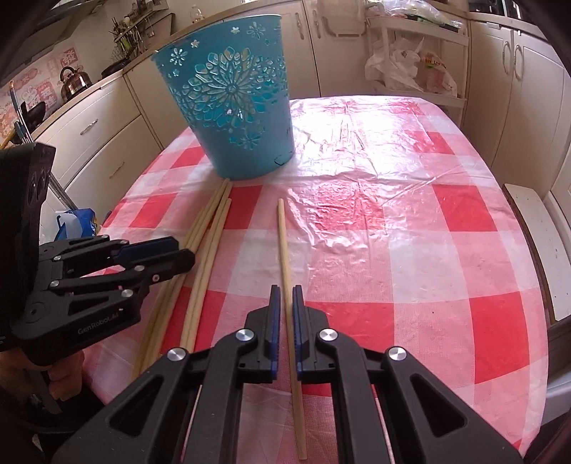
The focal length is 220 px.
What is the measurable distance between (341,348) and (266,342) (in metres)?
0.028

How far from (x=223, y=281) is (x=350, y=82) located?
102.2cm

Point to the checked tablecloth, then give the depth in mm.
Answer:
(410, 232), 145 mm

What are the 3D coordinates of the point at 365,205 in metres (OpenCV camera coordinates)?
(0.064, -0.027, 0.170)

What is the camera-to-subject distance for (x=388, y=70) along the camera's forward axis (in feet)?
1.708

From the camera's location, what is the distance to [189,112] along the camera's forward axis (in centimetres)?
15.9

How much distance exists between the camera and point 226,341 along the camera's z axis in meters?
0.075

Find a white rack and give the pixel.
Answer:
(410, 67)

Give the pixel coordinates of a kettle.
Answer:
(72, 83)

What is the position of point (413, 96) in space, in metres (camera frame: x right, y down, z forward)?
(0.445, -0.506, 0.558)

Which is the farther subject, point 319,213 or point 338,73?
point 338,73

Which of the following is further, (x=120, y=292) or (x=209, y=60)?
(x=209, y=60)

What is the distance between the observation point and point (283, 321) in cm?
12.5

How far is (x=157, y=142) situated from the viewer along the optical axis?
3.996 feet

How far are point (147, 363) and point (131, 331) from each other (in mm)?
36

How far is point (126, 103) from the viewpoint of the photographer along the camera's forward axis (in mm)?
885

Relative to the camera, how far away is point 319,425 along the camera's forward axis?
0.083 meters

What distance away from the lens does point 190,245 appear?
0.178m

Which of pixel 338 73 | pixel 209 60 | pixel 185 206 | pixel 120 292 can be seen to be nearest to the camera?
pixel 120 292

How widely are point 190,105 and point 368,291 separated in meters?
0.201
